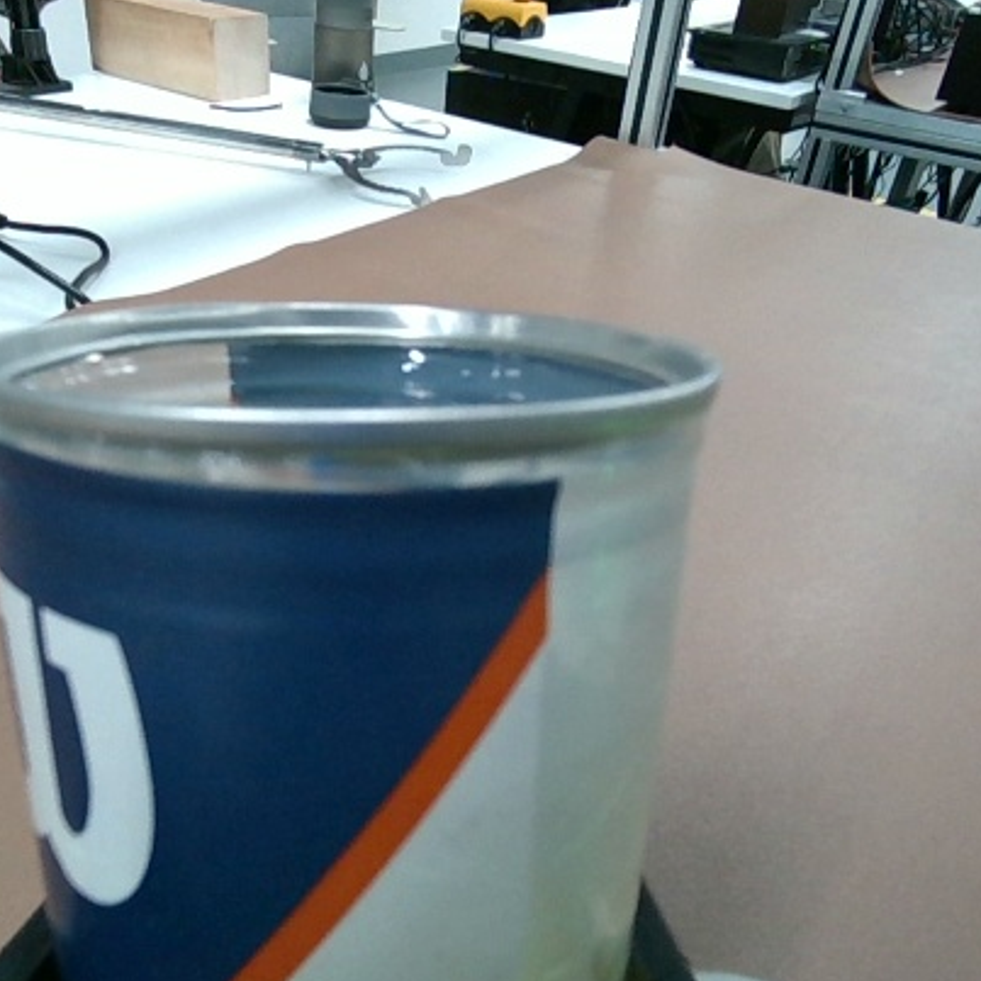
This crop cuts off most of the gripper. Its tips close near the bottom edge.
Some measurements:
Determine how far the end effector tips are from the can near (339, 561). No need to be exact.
~4 inches
